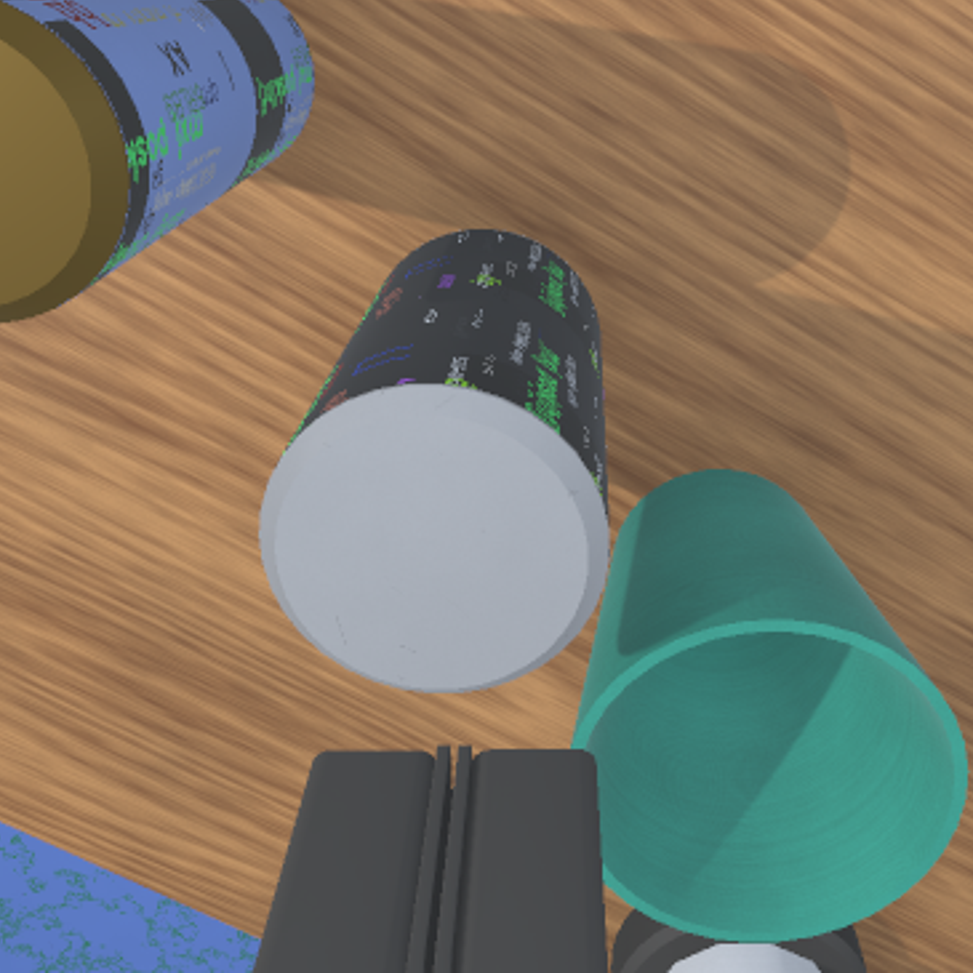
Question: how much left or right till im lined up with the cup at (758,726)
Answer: Right: 7.0 cm.

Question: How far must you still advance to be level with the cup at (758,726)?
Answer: 16.5 cm.

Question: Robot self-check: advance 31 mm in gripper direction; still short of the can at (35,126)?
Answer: Yes.

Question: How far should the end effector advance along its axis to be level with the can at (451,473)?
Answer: 8.3 cm.

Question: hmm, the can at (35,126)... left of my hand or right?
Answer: Left.

